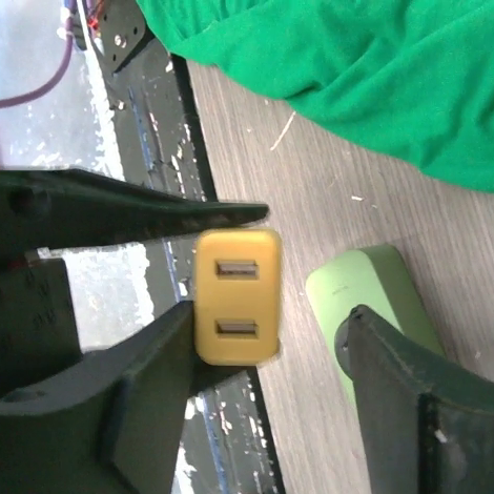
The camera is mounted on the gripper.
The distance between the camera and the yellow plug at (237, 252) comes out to 5.3 inches.
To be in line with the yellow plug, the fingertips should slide 0.4 inches to the left.
